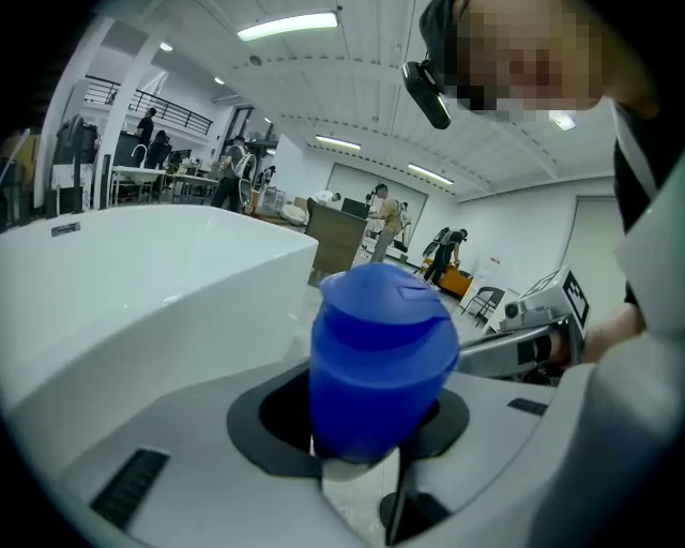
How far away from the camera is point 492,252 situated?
271.1 cm

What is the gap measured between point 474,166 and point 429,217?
2232mm

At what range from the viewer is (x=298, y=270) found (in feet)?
1.715

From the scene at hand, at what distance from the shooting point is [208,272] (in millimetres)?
199

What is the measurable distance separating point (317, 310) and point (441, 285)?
3135mm

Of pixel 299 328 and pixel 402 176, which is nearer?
pixel 299 328

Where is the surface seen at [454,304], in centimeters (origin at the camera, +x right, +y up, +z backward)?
(220.3, -59.9, -289.8)

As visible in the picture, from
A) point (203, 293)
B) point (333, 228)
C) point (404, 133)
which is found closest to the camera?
point (203, 293)

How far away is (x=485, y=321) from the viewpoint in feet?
7.998

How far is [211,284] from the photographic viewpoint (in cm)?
17.8

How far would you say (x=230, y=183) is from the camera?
2.079 metres

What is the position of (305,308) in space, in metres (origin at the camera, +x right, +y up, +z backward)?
(-0.299, -0.255, -1.186)

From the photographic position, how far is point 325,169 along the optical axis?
15.536ft

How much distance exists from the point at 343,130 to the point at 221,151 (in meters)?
6.938

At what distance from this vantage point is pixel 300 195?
511.0 cm

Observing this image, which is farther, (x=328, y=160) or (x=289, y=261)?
(x=328, y=160)

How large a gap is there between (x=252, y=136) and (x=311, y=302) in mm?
8264

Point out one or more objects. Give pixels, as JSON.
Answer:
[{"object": "bottle", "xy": [376, 360]}]
